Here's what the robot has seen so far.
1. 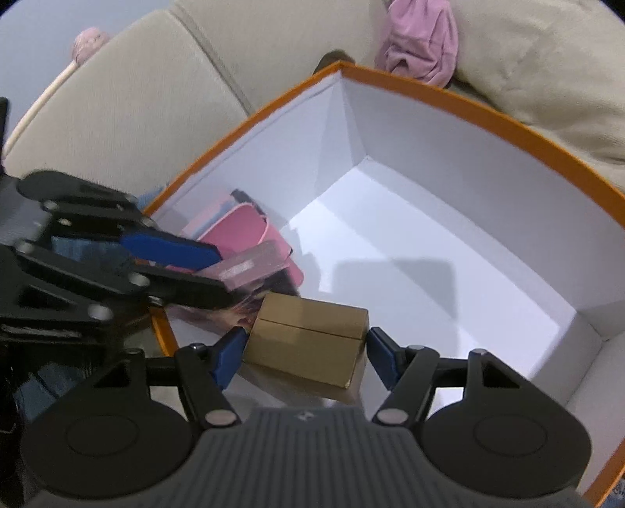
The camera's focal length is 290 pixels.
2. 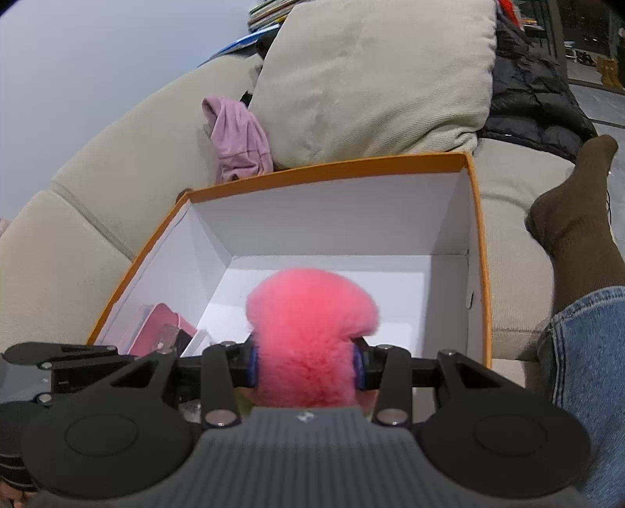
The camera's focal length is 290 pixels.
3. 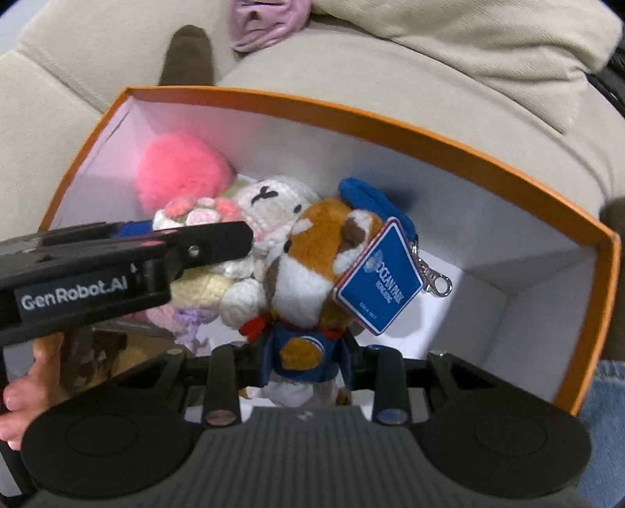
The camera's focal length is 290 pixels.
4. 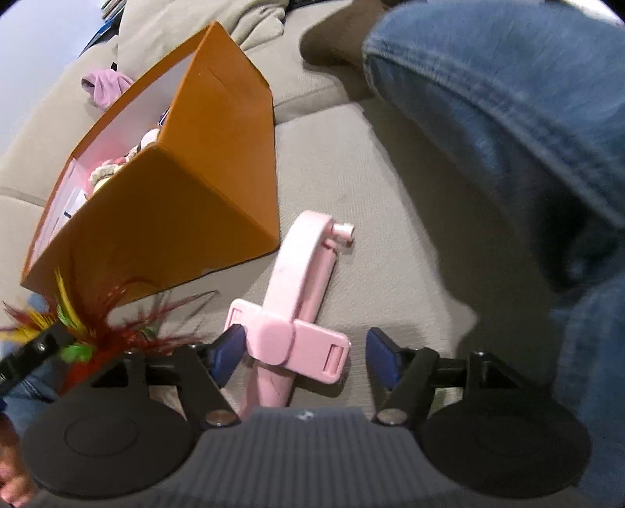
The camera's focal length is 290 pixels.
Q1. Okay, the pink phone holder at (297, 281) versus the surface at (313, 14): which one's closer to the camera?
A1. pink phone holder at (297, 281)

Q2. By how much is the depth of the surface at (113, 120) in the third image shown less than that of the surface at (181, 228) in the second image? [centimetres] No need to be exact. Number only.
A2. 15

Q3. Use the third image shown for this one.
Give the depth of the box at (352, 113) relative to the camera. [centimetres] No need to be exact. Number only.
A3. 10

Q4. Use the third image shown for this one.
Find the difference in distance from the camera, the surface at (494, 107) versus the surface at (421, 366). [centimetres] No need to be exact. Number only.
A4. 11

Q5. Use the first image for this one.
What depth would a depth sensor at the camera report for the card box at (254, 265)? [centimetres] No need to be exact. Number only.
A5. 16

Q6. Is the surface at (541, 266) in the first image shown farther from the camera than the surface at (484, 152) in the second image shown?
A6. no

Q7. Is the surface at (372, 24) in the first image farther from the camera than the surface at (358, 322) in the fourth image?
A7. yes

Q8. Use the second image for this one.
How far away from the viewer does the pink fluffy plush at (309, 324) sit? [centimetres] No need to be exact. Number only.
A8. 11

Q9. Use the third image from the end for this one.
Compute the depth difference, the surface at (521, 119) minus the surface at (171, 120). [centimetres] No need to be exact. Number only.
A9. -14

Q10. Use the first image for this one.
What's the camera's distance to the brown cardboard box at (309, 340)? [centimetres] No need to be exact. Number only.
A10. 13

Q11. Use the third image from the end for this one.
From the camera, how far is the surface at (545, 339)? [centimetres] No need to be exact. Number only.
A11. 18

